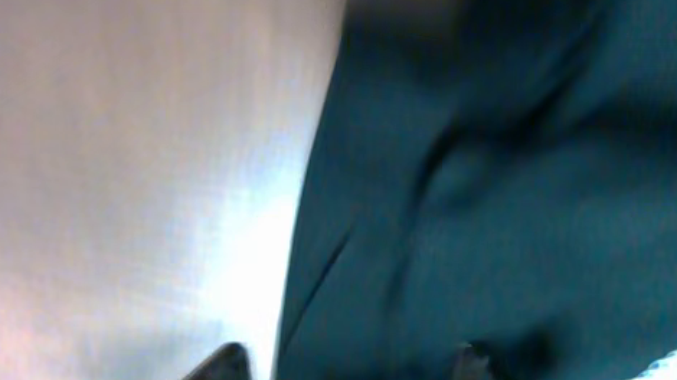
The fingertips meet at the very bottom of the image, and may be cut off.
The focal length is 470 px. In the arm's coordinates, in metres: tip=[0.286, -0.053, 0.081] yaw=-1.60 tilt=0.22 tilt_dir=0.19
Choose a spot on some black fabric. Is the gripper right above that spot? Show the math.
Black fabric: at (530, 205)
Spot straight below the gripper: (363, 227)
Error right in the image ≈ 0.064 m
Error up in the image ≈ 0.011 m
Image right, in the arm's axes = (cos(yaw), sin(yaw)) = (cos(-1.60), sin(-1.60)) = (-0.029, -1.000)
Image up, in the arm's axes = (-sin(yaw), cos(yaw)) = (1.000, -0.029)
Move = error right × image right + error up × image up = 0.064 × (-0.029, -1.000) + 0.011 × (1.000, -0.029) = (0.009, -0.064) m
Target = tip + move = (0.286, -0.053) + (0.009, -0.064) = (0.295, -0.117) m
Length of the move = √(0.009² + (-0.064)²) = 0.065 m
Lined up (within 0.02 m)? 0.065 ≥ 0.02, so no
